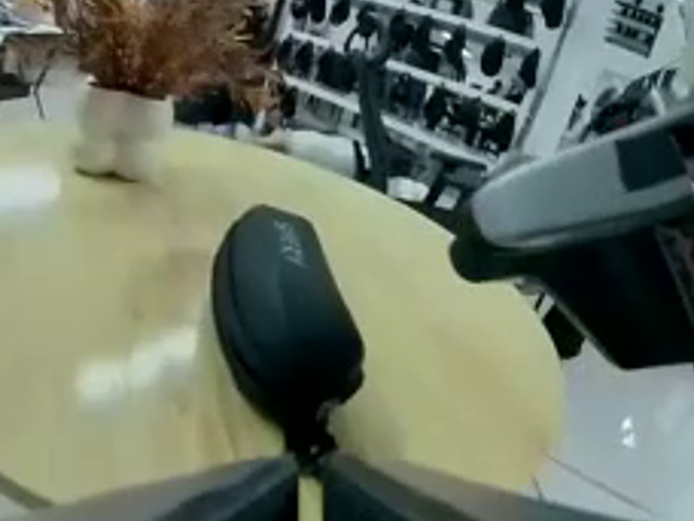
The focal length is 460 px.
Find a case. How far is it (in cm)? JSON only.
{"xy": [284, 315], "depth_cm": 20.1}
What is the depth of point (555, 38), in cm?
255.4
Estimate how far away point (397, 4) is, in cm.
295.9
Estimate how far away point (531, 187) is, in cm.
14.8
